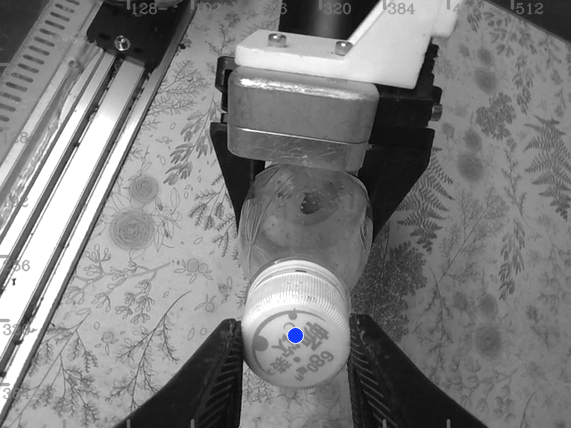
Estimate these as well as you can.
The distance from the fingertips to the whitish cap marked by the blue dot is 0.9 cm.
